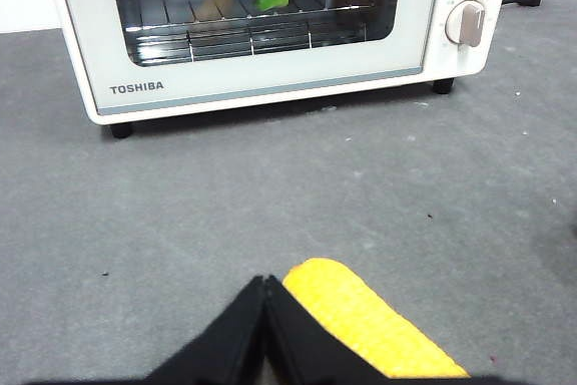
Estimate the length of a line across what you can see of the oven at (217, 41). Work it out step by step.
True size ≈ 35.7 cm
Opposite edges: (66, 41), (490, 41)
Size in pixels = 490 - 66 = 424 px
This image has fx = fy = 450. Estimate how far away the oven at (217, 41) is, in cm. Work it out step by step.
Depth = focal length · true size / size in pixels = 450 · 35.7 / 424 = 37.9 cm
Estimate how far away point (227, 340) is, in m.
0.09
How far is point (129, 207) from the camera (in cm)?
33.4
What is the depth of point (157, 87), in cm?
37.3
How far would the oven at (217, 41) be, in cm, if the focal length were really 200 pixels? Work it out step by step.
Depth = focal length · true size / size in pixels = 200 · 35.7 / 424 = 16.8 cm
